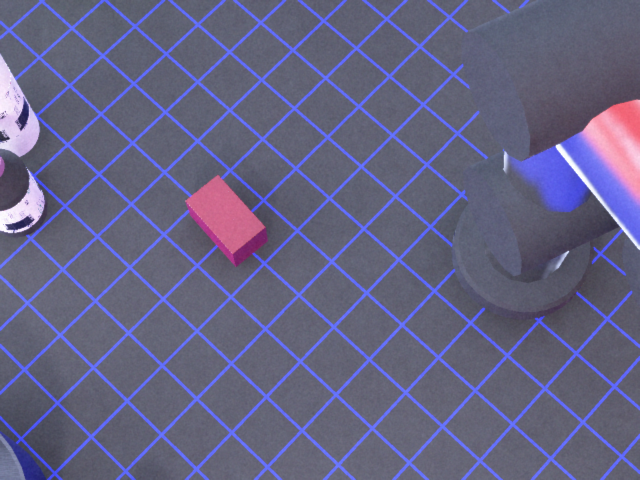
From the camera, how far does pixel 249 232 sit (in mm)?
1120

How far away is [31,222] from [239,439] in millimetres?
285

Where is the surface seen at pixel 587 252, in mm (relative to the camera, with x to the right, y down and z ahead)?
(247, 12, 1119)

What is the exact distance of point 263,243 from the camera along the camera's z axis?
3.796 feet

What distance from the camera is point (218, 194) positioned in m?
1.13

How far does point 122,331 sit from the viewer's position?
113.5 centimetres

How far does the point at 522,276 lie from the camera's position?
43.13 inches

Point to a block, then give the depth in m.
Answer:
(227, 220), 1.124 m

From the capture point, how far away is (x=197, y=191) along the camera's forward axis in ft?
3.72

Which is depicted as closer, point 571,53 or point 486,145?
point 571,53

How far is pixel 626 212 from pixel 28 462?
542mm

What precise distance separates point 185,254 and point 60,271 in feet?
0.39

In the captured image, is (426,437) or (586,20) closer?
(586,20)

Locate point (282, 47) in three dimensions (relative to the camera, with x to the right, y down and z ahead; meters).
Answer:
(-0.038, -0.195, 1.225)

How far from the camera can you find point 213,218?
3.689 feet

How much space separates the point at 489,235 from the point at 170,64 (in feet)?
1.30

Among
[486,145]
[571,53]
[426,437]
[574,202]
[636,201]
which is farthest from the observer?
[486,145]

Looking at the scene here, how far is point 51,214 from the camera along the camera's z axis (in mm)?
1172
